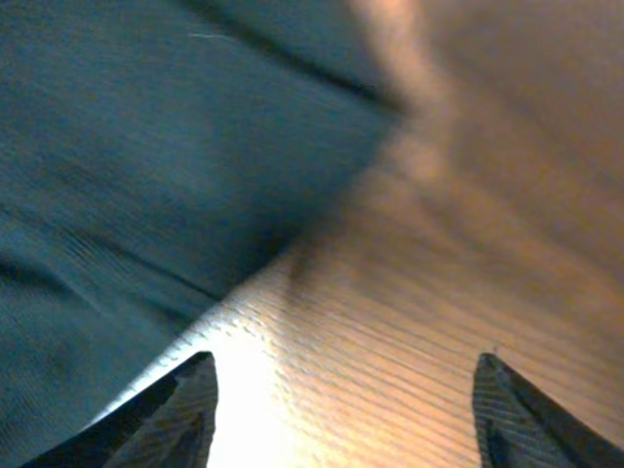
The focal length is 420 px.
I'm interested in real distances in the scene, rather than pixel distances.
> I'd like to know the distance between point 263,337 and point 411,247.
About 5.7cm.
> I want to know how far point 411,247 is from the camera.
About 13.9cm.
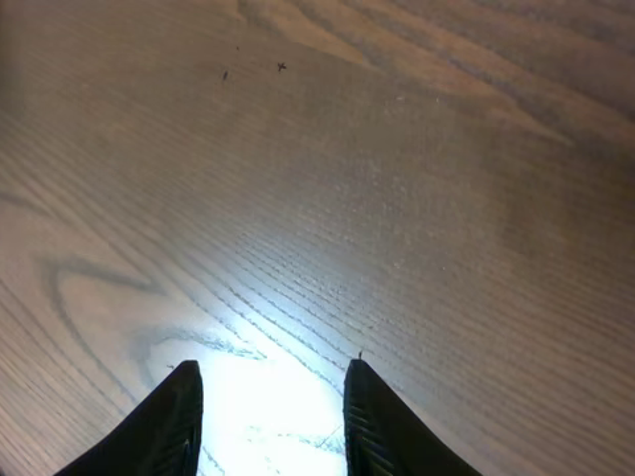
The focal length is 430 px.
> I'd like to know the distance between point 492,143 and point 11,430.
About 38.9cm.
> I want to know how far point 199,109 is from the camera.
About 27.4cm.
